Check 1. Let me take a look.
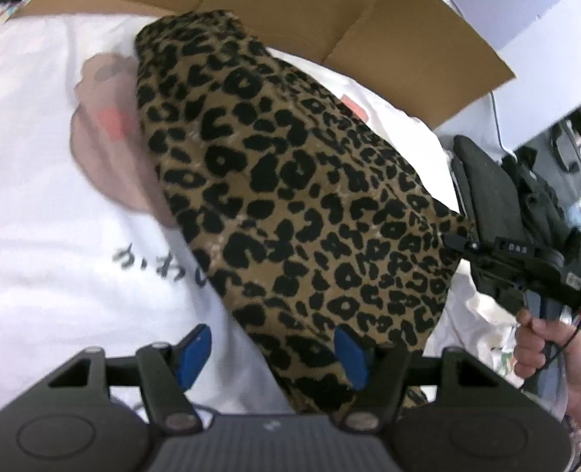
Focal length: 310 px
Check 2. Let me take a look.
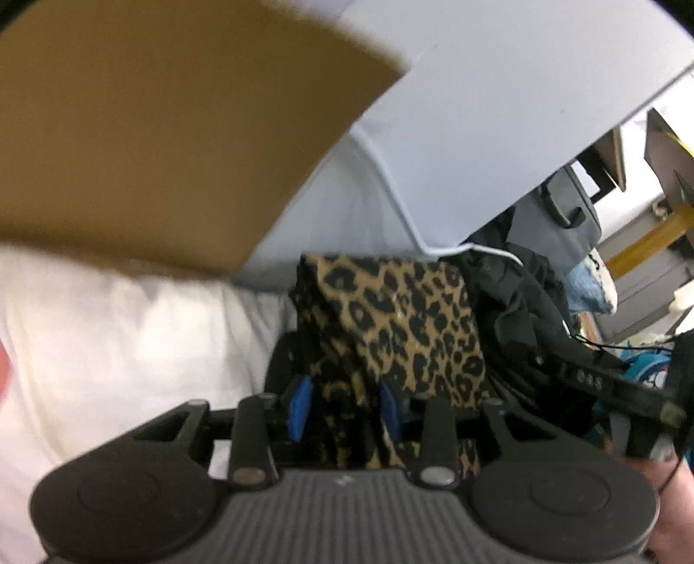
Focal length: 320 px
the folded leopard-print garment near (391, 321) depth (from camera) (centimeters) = 22.5
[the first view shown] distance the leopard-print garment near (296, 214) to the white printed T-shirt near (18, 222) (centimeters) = 21.5
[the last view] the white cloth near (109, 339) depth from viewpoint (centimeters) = 16.2
